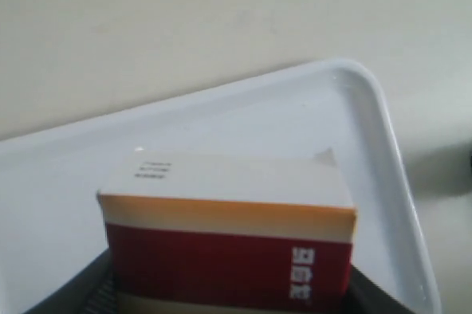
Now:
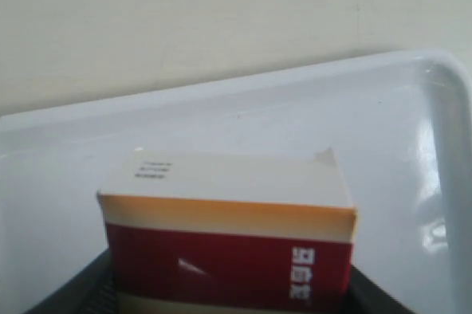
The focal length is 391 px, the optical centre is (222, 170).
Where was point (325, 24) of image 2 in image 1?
[251, 48]
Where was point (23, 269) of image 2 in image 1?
[13, 279]
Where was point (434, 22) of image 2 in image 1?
[343, 38]
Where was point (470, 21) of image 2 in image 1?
[374, 33]
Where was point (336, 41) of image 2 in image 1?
[262, 61]
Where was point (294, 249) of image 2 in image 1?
moved
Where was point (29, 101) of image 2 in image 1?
[6, 136]
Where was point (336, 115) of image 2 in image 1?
[270, 122]
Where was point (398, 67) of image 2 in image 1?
[316, 77]
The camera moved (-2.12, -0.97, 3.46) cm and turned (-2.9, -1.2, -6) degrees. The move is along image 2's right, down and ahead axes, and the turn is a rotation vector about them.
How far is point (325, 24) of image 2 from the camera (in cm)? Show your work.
Match in image 1: (251, 48)
Lens distortion: small
With the camera's turn undone = (251, 48) rotated by (2.9, 1.2, 6) degrees = (274, 30)
Disparity in x = 274 - 325 = -51 px
Pixels from centre = 274 - 222 = 52 px
Depth = (focal length * move right - pixels from centre * move ahead) / disparity = (391 * (-2.12) - 52 * 3.46) / (-51) = (-828.92 - 179.92) / (-51) = -1008.84 / (-51) = 19.8 cm
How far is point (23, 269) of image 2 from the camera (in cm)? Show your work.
Match in image 1: (13, 279)
Lens distortion: small
With the camera's turn undone = (13, 279) rotated by (2.9, 1.2, 6) degrees = (17, 236)
Disparity in y = 236 - 269 = -33 px
Pixels from centre = 236 - 170 = 66 px
Depth = (focal length * move down - pixels from centre * move ahead) / disparity = (391 * (-0.97) - 66 * 3.46) / (-33) = (-379.27 - 228.36) / (-33) = -607.63 / (-33) = 18.4 cm
